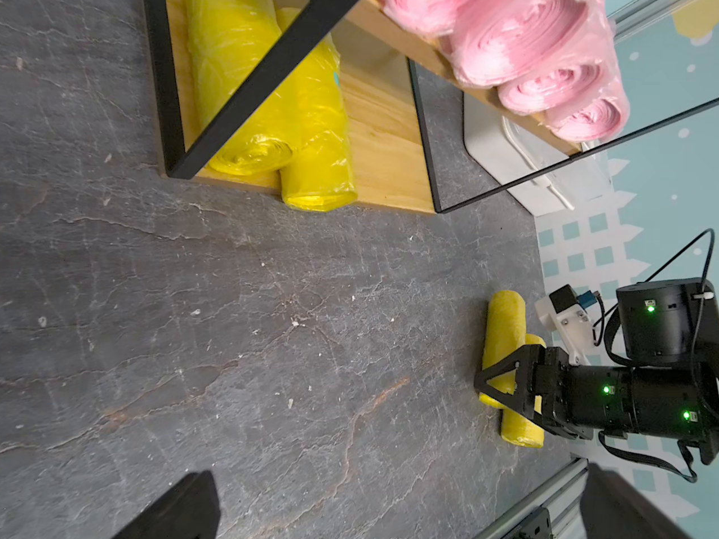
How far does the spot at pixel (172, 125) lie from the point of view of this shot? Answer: 25.1 centimetres from the camera.
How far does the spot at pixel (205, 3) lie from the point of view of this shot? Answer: 24.7 centimetres from the camera.
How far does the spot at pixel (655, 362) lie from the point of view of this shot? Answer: 28.7 centimetres from the camera.
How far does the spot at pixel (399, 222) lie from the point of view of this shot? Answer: 39.9 centimetres from the camera.
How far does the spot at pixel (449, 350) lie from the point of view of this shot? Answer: 41.1 centimetres from the camera.
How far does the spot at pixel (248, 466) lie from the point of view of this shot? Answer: 24.4 centimetres from the camera.
